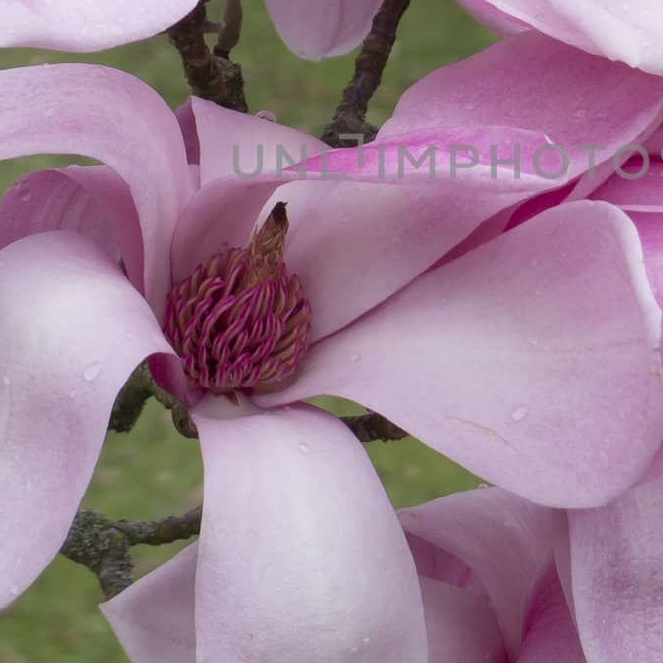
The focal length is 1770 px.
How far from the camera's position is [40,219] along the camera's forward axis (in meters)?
0.47

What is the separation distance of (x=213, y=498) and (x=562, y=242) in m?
0.10

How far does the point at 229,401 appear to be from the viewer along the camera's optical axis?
1.50 ft

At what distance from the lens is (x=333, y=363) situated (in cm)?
45

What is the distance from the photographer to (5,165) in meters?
5.09

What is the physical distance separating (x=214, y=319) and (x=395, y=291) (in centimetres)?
5

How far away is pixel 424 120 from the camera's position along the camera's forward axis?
1.35 feet

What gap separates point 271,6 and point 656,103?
0.23m

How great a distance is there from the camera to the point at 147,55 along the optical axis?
19.0 feet

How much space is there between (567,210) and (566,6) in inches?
1.8

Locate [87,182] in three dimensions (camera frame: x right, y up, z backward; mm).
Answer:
(-62, 38, -455)

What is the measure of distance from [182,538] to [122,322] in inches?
9.2

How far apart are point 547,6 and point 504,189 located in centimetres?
5

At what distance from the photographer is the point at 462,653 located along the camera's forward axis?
1.71 ft

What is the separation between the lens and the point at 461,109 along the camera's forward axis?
412 mm

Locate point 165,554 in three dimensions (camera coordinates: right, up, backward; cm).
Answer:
(-38, -51, -422)

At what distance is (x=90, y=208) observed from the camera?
1.55 ft

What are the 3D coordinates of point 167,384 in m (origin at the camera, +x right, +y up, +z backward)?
(-0.04, -0.01, -0.46)
